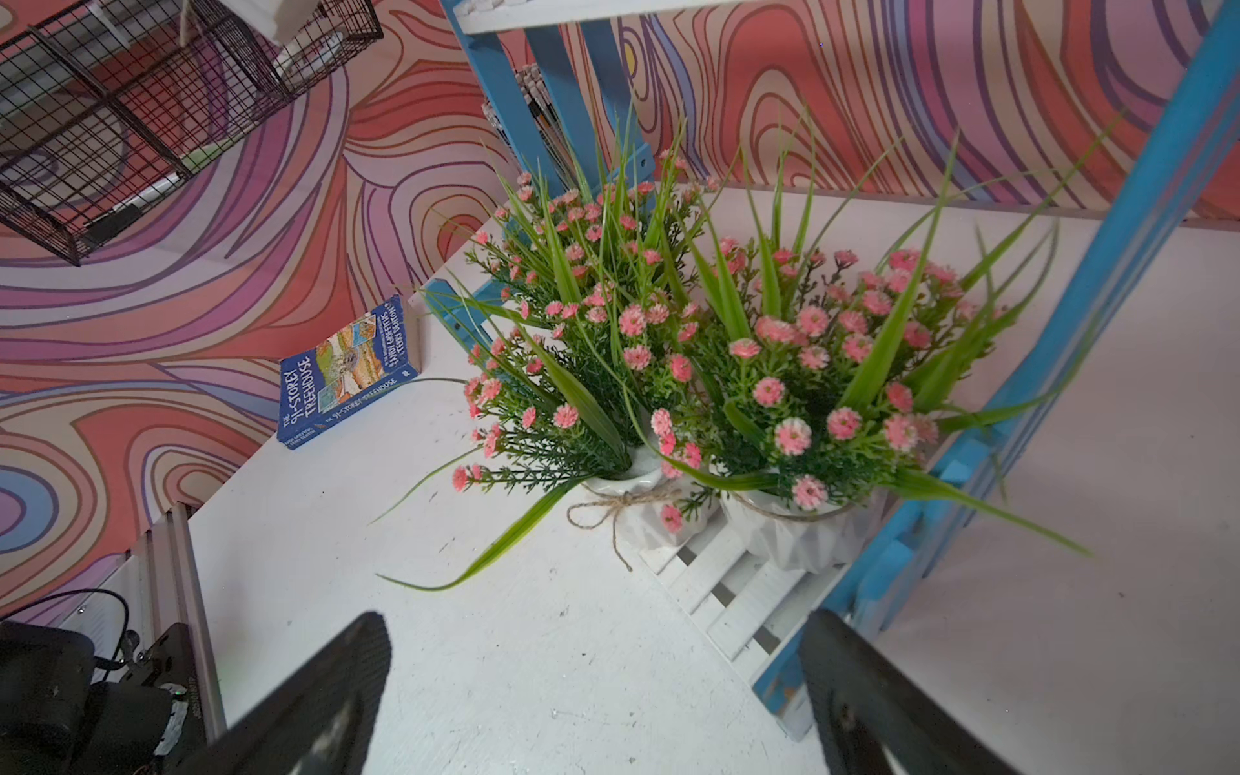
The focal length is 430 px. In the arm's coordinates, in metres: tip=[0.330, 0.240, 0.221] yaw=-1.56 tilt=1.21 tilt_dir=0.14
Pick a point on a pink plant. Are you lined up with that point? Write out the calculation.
Pink plant: at (794, 429)
Spot straight below the gripper: (724, 734)
Offset right in the picture ≈ 0.057 m
Offset up in the picture ≈ 0.060 m
Picture right, in the arm's axes = (cos(yaw), sin(yaw)) = (cos(-1.56), sin(-1.56)) = (0.011, -1.000)
Picture up, in the arm's axes = (-sin(yaw), cos(yaw)) = (1.000, 0.011)
Move = offset right · picture right + offset up · picture up = 0.057 · (0.011, -1.000) + 0.060 · (1.000, 0.011) = (0.061, -0.056) m
Goal = tip + move = (0.330, 0.240) + (0.061, -0.056) = (0.391, 0.184) m
Length of the move = √(0.061² + (-0.056)²) = 0.083 m
Lined up (within 0.02 m)? 0.083 ≥ 0.02, so no
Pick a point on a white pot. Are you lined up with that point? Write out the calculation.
White pot: at (816, 539)
Spot straight below the gripper: (724, 734)
Offset right in the picture ≈ 0.067 m
Offset up in the picture ≈ 0.066 m
Picture right, in the arm's axes = (cos(yaw), sin(yaw)) = (cos(-1.56), sin(-1.56)) = (0.011, -1.000)
Picture up, in the arm's axes = (-sin(yaw), cos(yaw)) = (1.000, 0.011)
Move = offset right · picture right + offset up · picture up = 0.067 · (0.011, -1.000) + 0.066 · (1.000, 0.011) = (0.067, -0.066) m
Goal = tip + move = (0.330, 0.240) + (0.067, -0.066) = (0.397, 0.174) m
Length of the move = √(0.067² + (-0.066)²) = 0.094 m
Lined up (within 0.02 m)? 0.094 ≥ 0.02, so no
